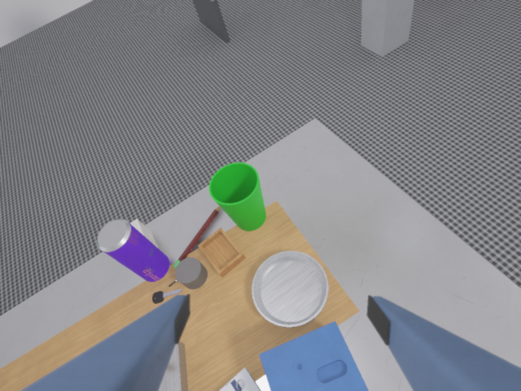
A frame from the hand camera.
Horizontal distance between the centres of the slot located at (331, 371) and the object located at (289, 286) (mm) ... 129
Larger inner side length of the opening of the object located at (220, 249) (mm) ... 60
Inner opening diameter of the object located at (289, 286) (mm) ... 108
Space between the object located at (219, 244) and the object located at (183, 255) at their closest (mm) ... 13
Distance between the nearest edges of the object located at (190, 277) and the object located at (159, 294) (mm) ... 8
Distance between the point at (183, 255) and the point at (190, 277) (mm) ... 60
